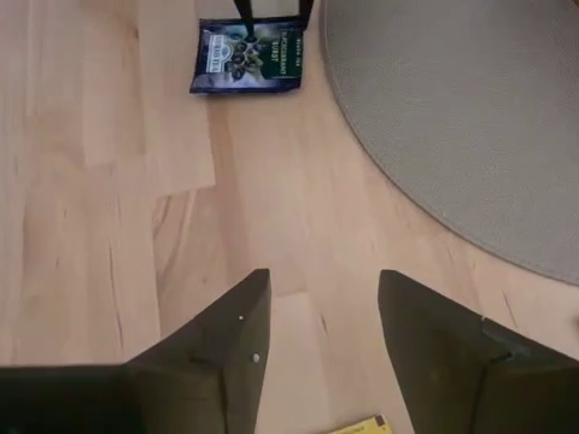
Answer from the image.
Vertically, in the gripper's view, how far is the dark packet from the jaws' center line in cm?
Up by 6.1 centimetres.
In this picture, the dark packet is left of the gripper or right?
Left.
From where this photo was taken, how far away is the dark packet in cm?
Approx. 27.3 centimetres.
